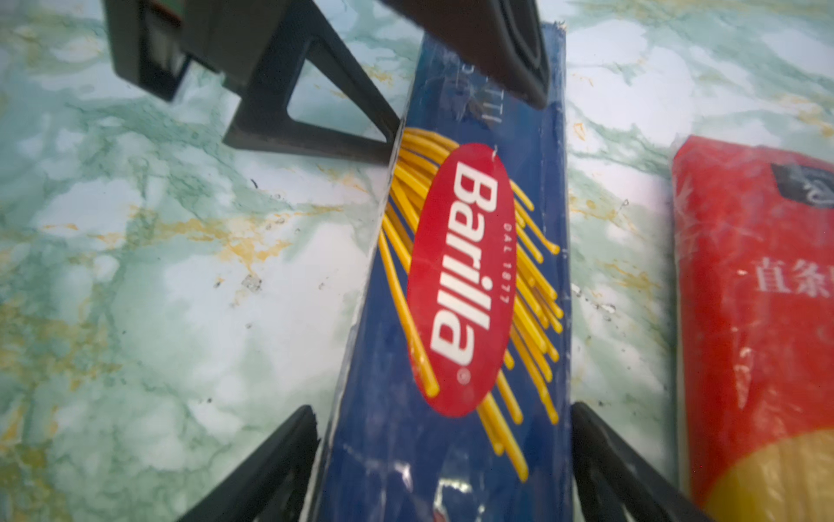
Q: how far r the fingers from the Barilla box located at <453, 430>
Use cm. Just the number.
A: 2.7
